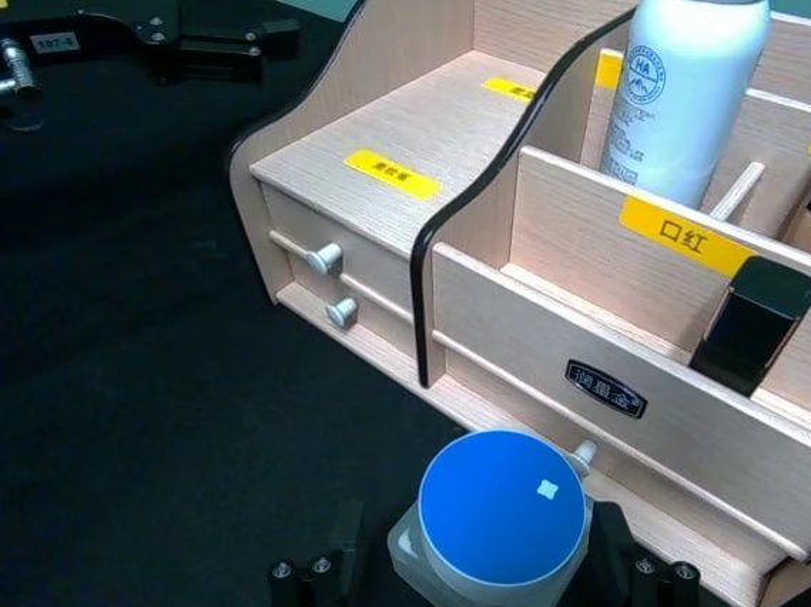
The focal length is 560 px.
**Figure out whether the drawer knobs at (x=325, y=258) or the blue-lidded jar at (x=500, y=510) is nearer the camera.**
the blue-lidded jar

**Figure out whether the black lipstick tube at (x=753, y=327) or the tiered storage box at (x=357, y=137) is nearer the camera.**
the black lipstick tube

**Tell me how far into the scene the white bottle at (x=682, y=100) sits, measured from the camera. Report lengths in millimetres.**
186 millimetres

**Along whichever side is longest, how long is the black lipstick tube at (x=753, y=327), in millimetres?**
37 millimetres

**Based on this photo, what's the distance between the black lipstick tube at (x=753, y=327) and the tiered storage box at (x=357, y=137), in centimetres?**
20.3 centimetres

